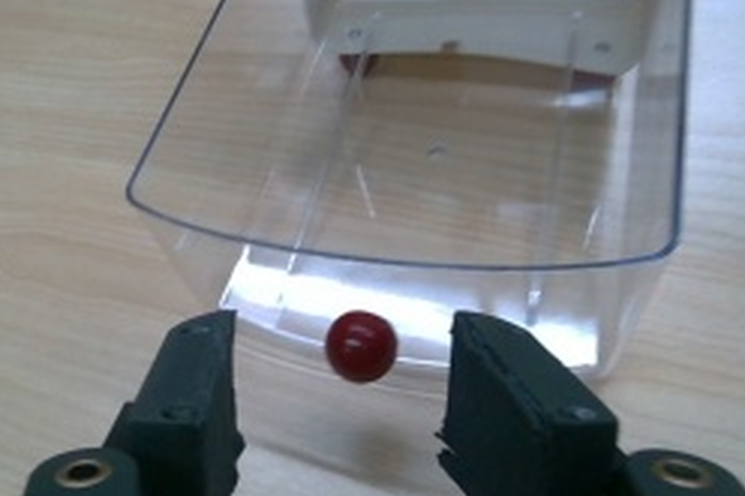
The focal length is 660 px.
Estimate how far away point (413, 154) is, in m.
0.242
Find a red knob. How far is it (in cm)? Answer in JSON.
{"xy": [361, 344], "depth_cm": 15.1}
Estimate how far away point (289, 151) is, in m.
0.257
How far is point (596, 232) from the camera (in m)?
0.205
